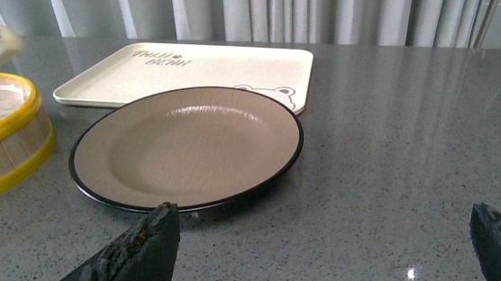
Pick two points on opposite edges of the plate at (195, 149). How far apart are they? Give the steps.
Real span: about 21.6 cm
Opposite edges: (69, 169), (302, 130)
Span in pixels = sqrt((302 - 69)^2 + (169 - 130)^2) = 236 px
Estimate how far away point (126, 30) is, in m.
0.815
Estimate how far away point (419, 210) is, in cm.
33.7
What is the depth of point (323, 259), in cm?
28.7
